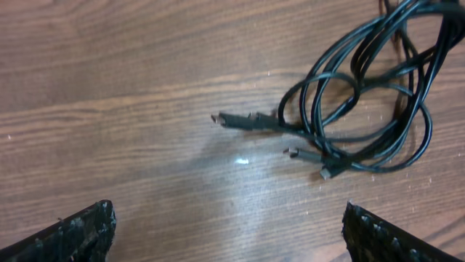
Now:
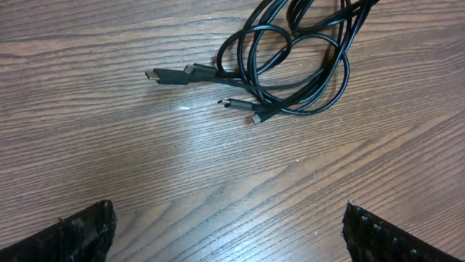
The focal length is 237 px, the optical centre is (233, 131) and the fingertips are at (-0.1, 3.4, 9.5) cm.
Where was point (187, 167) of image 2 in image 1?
[245, 230]
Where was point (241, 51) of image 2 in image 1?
[304, 102]
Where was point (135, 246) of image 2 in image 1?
out of view
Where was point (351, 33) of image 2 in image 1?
[426, 81]
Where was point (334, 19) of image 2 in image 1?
[402, 68]
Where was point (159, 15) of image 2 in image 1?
[221, 74]
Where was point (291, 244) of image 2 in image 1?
out of view
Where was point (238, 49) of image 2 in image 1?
[301, 98]
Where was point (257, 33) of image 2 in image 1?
[321, 82]
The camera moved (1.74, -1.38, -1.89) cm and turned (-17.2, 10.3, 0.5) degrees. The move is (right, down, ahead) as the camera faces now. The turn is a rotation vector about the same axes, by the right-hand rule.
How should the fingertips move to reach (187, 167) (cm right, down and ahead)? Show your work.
Same point in image 1: (245, 230)
Lens distortion: small
With the camera's turn undone = (245, 230) rotated by (17.2, -10.3, -0.5) degrees = (203, 154)
Parallax in x = 203 - 187 = 16 px
Pixels from centre = 203 - 233 = -30 px
Depth = (focal length * move right - pixels from centre * move ahead) / parallax = (237 * 1.74 - (-30) * (-1.89)) / 16 = (412.38 - 56.7) / 16 = 355.68 / 16 = 22.2 cm
Right of the camera = (x - centre x) * depth / focal length = (187 - 233) * 22.2 / 237 = -4.3 cm
Down from the camera = (y - centre y) * depth / focal length = (167 - 131) * 22.2 / 237 = 3.4 cm
From the fingertips = (right, down, depth) - fingertips = (-4.3, 3.4, 22.2) - (-0.1, 3.4, 9.5) = (-4.2, 0.0, 12.7) cm
Between the fingers? no
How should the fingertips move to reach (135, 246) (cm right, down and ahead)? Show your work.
Same point in image 1: out of view, so can't triangulate
Estimated depth ≈ 21.3 cm
Right of the camera = (x - centre x) * depth / focal length = (135 - 233) * 21.3 / 237 = -8.8 cm
Down from the camera = (y - centre y) * depth / focal length = (246 - 131) * 21.3 / 237 = 10.3 cm
From the fingertips = (right, down, depth) - fingertips = (-8.8, 10.3, 21.3) - (-0.1, 3.4, 9.5) = (-8.7, 6.9, 11.8) cm
Between the fingers? no
